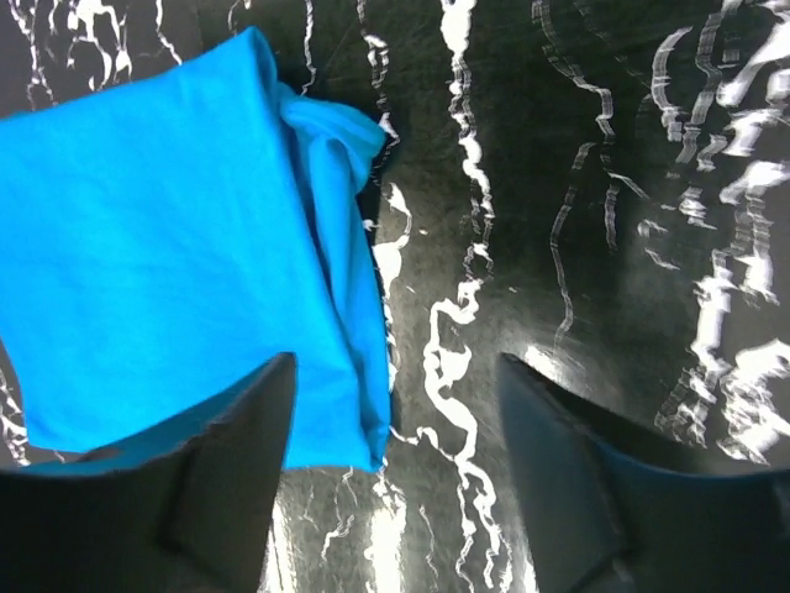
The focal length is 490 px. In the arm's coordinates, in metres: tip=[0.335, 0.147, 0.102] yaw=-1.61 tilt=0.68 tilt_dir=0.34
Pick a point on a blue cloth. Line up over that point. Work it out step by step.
Blue cloth: at (182, 234)
Going straight down, the gripper lands at: (451, 297)
Gap right in the image ≈ -0.130 m
Gap up in the image ≈ 0.032 m
Image right, in the arm's axes = (cos(yaw), sin(yaw)) = (cos(-1.61), sin(-1.61)) = (-0.039, -0.999)
Image up, in the arm's axes = (-sin(yaw), cos(yaw)) = (0.999, -0.039)
Move = gap right × image right + gap up × image up = -0.130 × (-0.039, -0.999) + 0.032 × (0.999, -0.039) = (0.037, 0.129) m
New position = tip + move = (0.335, 0.147) + (0.037, 0.129) = (0.372, 0.276) m
Length of the move = √(0.037² + 0.129²) = 0.134 m
Lined up already (within 0.02 m)? 0.134 ≥ 0.02, so no
